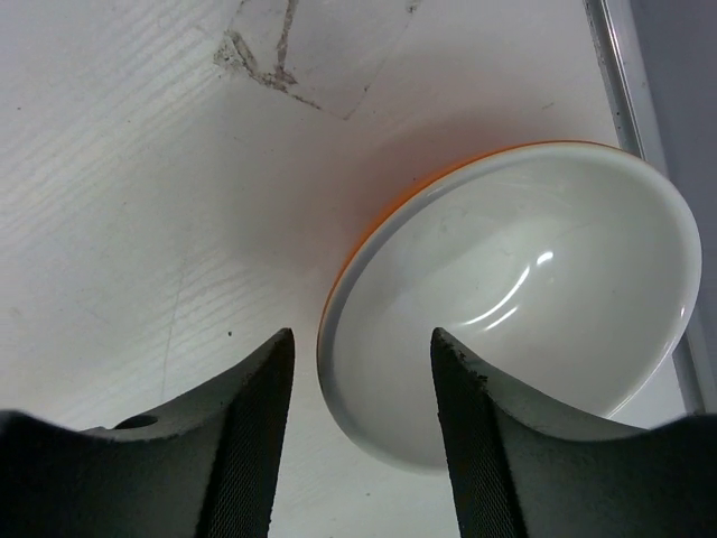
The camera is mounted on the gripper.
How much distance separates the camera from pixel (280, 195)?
15.7 centimetres
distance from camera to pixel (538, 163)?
13.7 centimetres
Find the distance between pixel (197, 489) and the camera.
6.3 centimetres
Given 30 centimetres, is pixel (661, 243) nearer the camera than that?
Yes
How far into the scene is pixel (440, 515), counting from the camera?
27.0 centimetres
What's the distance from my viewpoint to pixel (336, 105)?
14.6 centimetres
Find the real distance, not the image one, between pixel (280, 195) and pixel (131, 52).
6.1 centimetres
